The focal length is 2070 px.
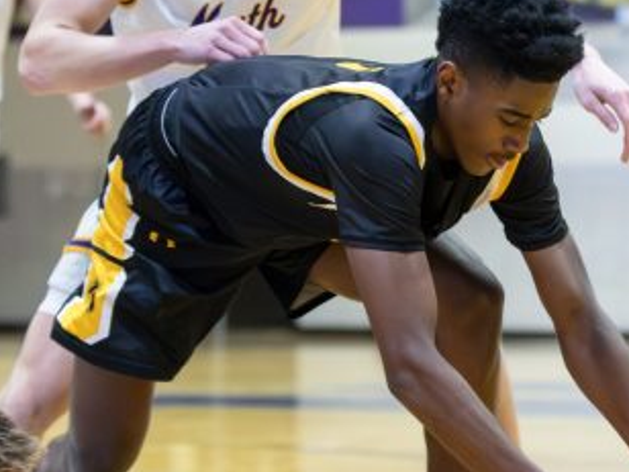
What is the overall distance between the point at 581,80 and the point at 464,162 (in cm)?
46

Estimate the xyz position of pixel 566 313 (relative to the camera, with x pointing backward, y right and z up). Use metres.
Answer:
(-3.79, 0.46, -0.14)

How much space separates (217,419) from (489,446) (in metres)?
5.89

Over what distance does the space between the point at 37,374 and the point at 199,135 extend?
106 centimetres

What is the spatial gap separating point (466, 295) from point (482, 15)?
0.74 meters

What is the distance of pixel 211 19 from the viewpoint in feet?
14.9

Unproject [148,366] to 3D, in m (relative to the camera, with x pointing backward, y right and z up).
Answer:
(-4.17, -0.34, -0.26)

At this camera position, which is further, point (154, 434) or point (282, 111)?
point (154, 434)

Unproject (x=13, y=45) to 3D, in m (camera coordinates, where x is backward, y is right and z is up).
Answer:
(-16.83, -2.46, 1.55)

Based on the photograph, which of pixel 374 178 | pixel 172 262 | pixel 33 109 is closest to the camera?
pixel 374 178

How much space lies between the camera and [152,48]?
4078mm

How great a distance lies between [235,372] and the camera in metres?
12.5

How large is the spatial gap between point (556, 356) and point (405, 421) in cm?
509

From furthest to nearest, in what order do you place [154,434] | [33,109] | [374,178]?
[33,109] → [154,434] → [374,178]

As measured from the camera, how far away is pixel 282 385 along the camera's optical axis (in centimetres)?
1152

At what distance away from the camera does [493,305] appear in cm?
402

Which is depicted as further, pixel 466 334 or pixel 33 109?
pixel 33 109

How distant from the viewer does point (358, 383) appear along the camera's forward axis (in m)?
11.8

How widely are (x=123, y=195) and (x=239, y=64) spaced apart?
42 cm

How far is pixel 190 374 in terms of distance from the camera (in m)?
12.3

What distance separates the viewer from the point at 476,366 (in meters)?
4.02

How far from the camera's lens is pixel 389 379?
336cm

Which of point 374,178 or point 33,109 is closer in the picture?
point 374,178
